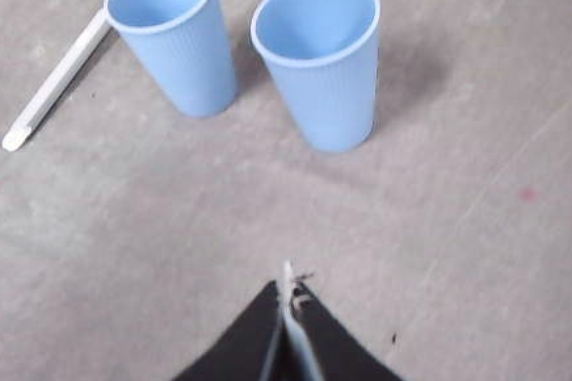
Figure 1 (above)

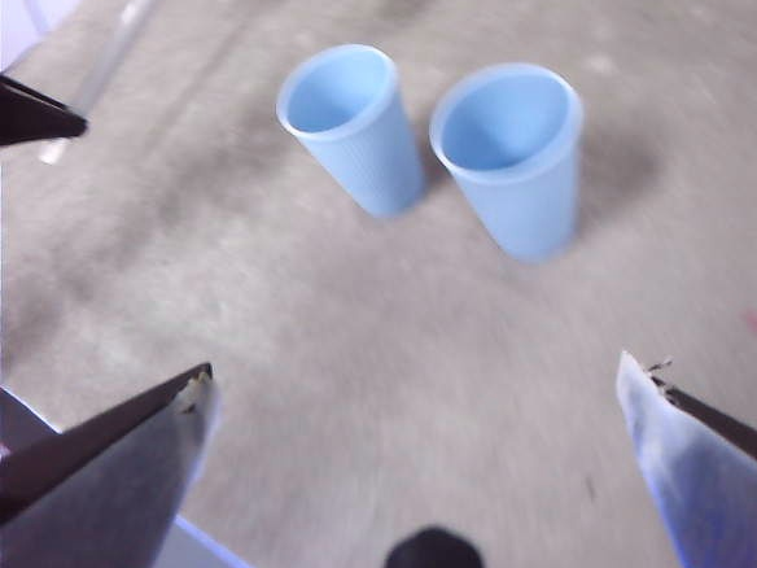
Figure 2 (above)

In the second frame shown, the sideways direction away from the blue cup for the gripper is left.
